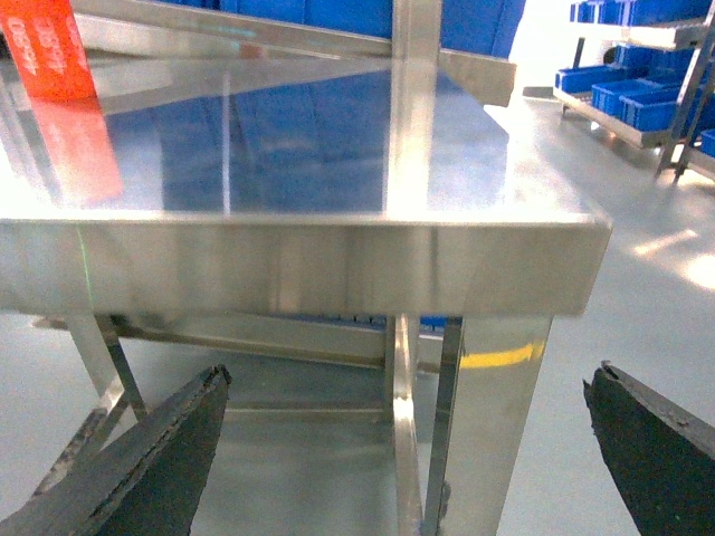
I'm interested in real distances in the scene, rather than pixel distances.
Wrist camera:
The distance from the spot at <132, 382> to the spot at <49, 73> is 74 cm.
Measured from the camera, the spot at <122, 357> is 92 cm away.
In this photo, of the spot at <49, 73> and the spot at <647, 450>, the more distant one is the spot at <49, 73>.
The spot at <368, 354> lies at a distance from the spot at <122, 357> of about 51 cm.
